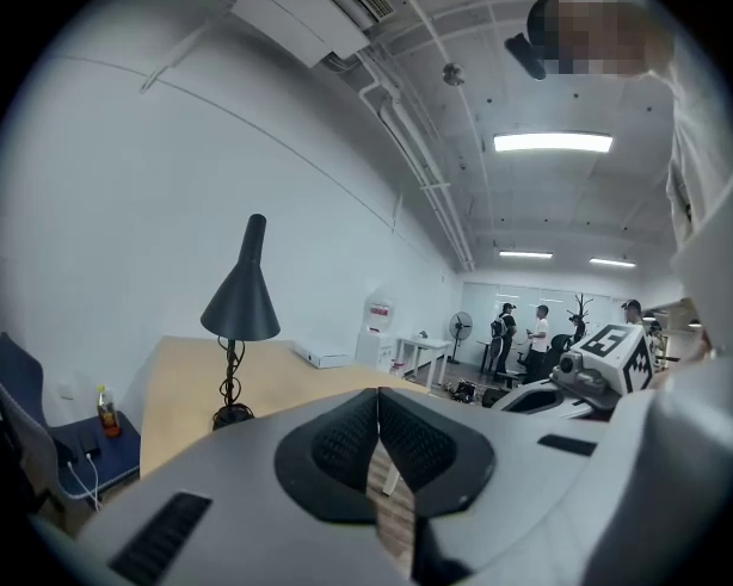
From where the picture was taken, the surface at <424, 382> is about 2.84 meters away.
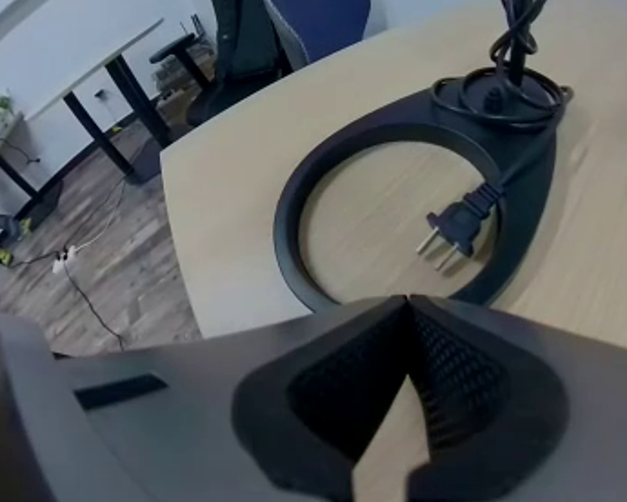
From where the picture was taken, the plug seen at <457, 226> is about 0.12 meters away.
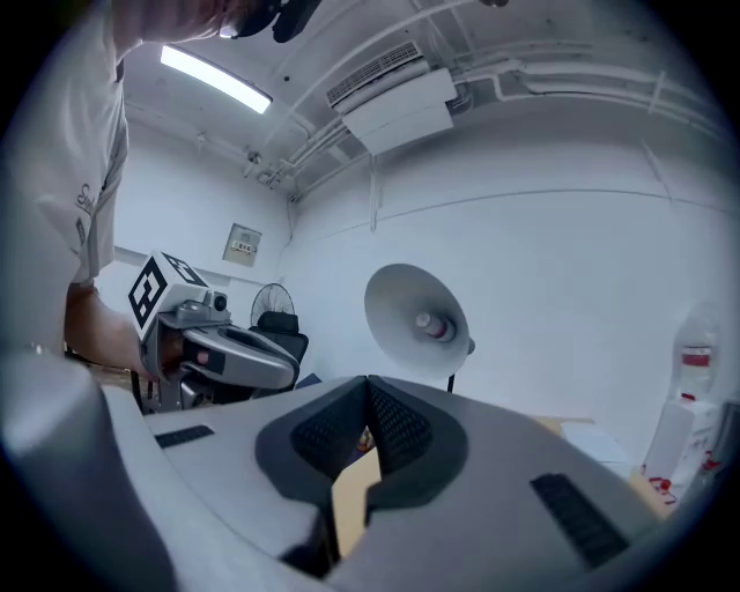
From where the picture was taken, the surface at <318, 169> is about 2.20 meters away.
